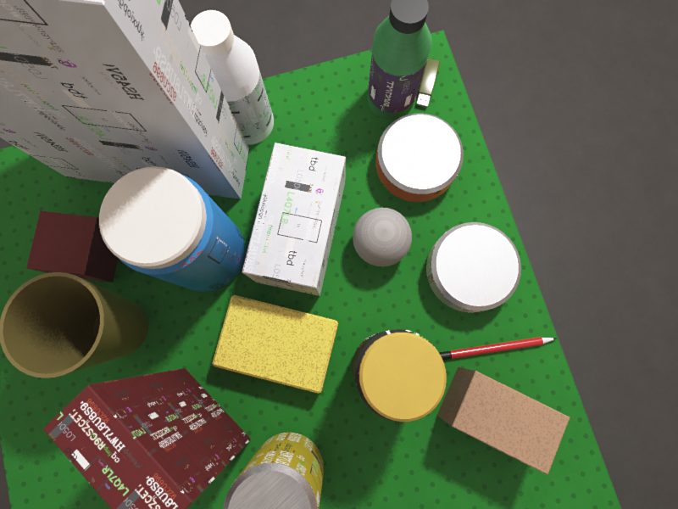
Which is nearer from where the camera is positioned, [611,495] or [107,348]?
[107,348]

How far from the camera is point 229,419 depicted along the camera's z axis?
0.44 meters

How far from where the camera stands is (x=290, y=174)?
41.9 centimetres

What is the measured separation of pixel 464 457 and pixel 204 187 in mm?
362

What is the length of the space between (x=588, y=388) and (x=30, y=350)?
1.15 metres

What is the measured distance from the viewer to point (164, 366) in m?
0.46

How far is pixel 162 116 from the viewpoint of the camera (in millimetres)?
313

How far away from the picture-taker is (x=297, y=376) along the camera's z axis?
1.402 ft

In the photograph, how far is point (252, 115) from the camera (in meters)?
0.45

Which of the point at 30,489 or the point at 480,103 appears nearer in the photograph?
the point at 30,489

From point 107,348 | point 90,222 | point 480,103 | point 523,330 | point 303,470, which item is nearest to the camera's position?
point 303,470

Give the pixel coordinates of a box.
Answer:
[296, 219]

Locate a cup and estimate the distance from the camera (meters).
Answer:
(68, 326), 0.426 meters

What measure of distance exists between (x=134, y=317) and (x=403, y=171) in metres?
0.29

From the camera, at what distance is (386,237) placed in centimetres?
42.4

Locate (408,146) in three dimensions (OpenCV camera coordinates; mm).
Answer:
(69, -107, 462)

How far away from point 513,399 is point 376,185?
0.24m

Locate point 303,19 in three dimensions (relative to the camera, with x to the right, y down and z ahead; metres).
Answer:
(-0.098, -0.652, 1.304)

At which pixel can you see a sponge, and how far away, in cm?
(275, 343), 43.3 cm

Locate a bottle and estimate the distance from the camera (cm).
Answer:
(236, 75), 38.5 cm

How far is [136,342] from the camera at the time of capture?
1.450 ft
